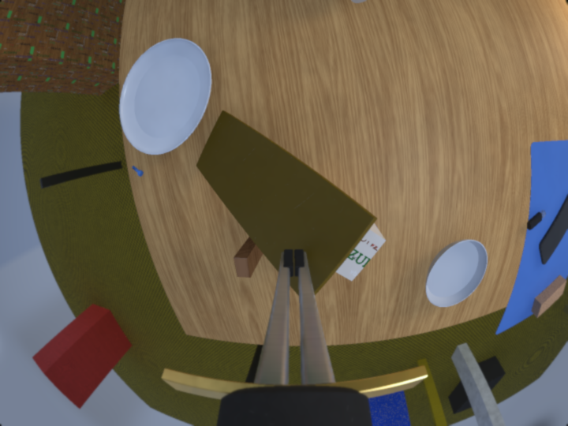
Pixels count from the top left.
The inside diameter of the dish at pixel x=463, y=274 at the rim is 11.4 centimeters.
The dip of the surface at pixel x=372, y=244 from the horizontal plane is 0°.
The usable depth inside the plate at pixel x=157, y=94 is 1.3 centimeters.
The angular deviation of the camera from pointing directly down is 19°.
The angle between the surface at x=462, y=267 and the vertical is 90°.
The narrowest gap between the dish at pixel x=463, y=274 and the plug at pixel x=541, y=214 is 12.5 centimeters.
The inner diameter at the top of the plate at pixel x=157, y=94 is 17.0 centimeters.
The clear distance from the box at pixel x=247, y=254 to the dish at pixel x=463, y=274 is 23.4 centimeters.
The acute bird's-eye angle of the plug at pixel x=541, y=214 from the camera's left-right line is 29°.
